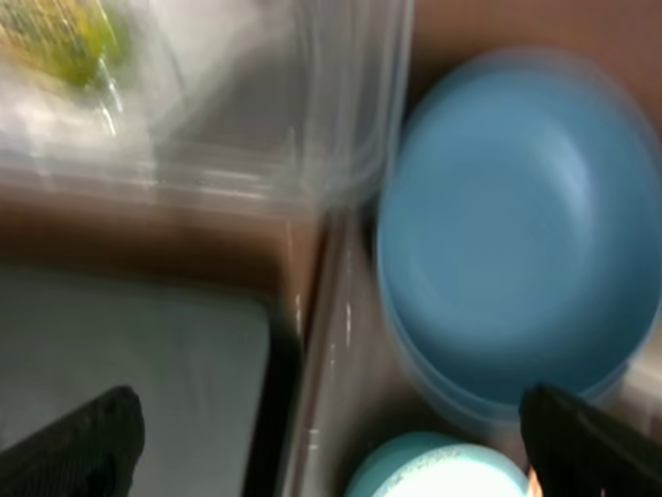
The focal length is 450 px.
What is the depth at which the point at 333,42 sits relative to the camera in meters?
0.269

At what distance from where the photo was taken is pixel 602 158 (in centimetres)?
29.5

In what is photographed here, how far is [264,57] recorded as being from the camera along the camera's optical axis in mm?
257

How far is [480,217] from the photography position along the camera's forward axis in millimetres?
300

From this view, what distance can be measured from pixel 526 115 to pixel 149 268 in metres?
0.247

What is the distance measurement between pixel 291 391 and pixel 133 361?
9.0 cm

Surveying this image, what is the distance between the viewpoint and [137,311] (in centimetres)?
23.9

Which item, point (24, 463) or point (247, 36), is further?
point (247, 36)

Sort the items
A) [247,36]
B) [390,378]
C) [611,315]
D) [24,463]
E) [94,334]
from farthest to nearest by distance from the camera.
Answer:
[611,315] → [390,378] → [247,36] → [94,334] → [24,463]

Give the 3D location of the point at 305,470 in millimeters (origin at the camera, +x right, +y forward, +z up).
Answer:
(-15, 267, -133)

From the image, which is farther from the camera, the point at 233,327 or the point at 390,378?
the point at 390,378

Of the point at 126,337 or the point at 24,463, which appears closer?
the point at 24,463

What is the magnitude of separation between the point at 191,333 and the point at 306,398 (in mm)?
78

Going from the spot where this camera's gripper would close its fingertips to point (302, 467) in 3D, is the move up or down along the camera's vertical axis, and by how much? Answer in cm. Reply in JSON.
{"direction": "down", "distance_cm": 9.7}

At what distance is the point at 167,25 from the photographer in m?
0.240

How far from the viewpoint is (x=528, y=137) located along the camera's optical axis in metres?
0.296

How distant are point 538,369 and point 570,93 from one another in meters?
0.176

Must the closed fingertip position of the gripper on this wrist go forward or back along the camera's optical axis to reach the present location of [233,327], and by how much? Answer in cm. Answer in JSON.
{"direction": "forward", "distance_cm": 15.9}

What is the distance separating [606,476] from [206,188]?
22.5 centimetres

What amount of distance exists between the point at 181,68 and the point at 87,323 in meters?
0.145

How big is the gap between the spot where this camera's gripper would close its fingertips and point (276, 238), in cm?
17.4

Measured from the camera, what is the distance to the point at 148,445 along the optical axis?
24.1 centimetres

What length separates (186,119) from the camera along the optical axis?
245 mm

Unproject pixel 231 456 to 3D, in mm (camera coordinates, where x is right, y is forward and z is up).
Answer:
(-57, 254, -119)

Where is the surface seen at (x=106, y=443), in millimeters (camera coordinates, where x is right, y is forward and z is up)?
(-43, 85, -37)

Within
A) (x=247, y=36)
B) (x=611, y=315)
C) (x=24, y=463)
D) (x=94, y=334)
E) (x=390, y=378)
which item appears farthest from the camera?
(x=611, y=315)

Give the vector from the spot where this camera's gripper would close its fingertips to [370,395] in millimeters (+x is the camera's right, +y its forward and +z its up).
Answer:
(26, 184, -58)
